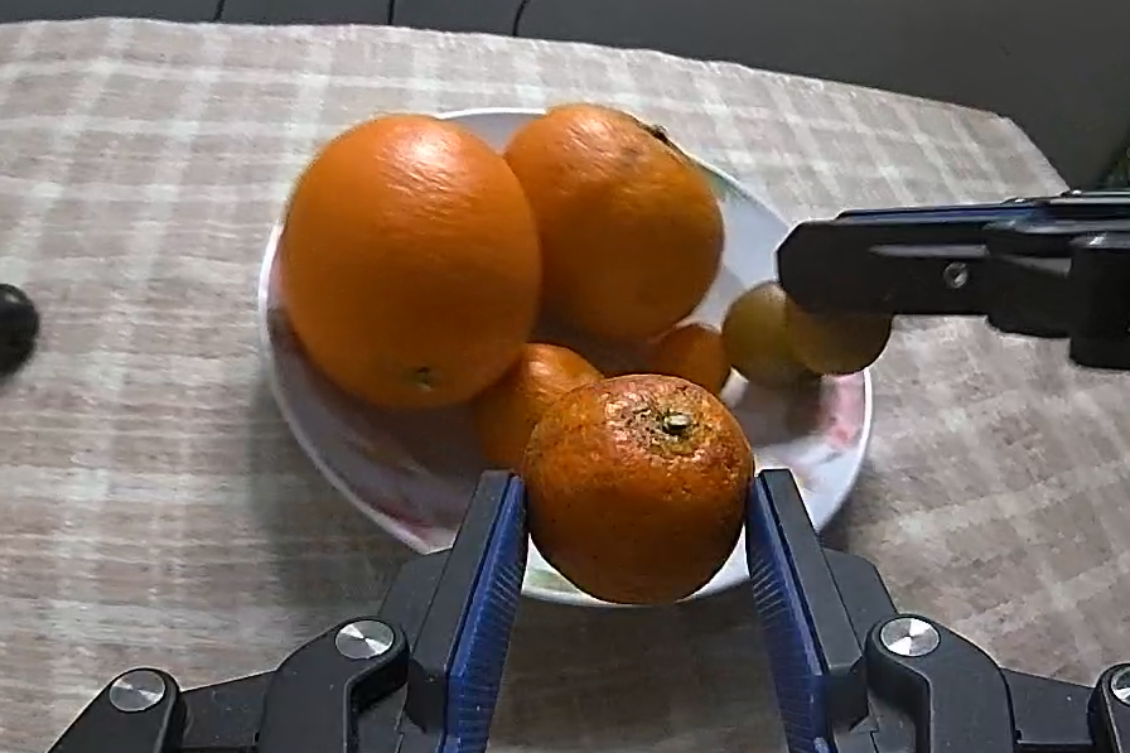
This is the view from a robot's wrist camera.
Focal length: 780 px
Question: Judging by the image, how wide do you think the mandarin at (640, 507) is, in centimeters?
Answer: Best guess: 3.4 centimeters.

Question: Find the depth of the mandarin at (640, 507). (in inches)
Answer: 4.3 inches, roughly.

